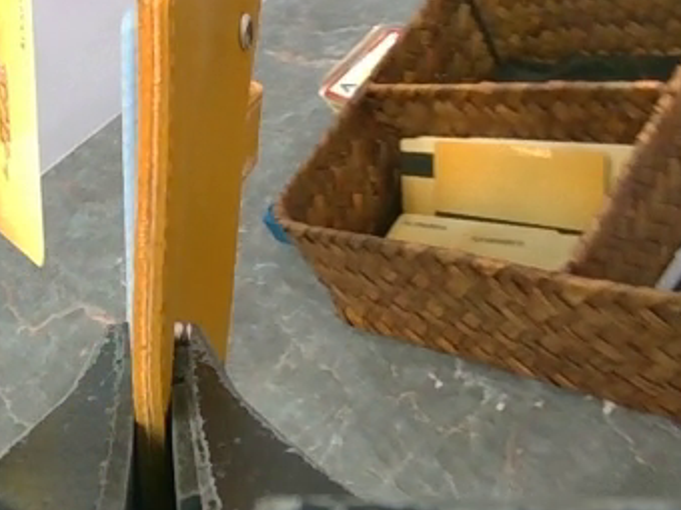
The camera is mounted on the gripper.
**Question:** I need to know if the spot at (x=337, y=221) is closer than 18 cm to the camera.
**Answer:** No

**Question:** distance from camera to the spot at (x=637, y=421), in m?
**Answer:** Around 0.355 m

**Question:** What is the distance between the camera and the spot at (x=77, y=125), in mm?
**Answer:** Around 817 mm

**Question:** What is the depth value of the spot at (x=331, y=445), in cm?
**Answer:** Around 40.6 cm

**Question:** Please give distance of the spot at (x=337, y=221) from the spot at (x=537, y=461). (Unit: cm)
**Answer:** Around 15.1 cm

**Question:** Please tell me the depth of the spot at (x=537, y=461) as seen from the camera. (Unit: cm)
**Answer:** Around 36.0 cm

